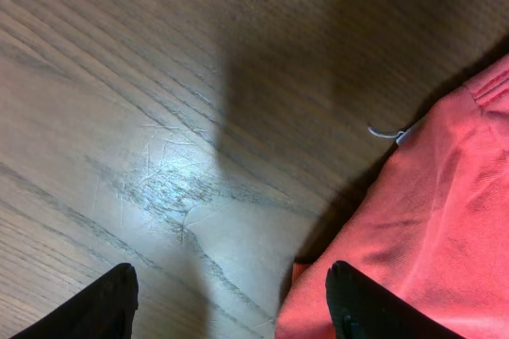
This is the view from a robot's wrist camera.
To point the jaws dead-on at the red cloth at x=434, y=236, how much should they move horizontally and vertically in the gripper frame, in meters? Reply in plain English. The gripper should go 0.109 metres right and 0.031 metres down.
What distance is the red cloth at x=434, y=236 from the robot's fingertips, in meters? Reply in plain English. The red cloth is 0.128 metres away.
